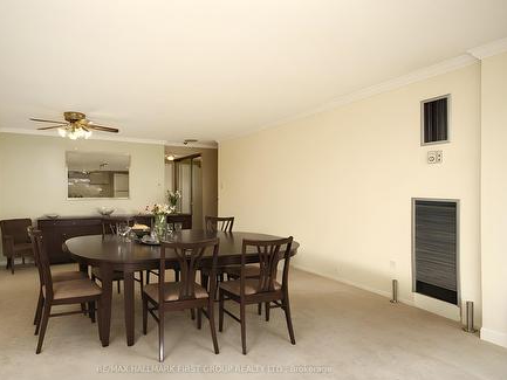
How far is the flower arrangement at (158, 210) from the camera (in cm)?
327.2
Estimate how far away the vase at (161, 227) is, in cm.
328.7
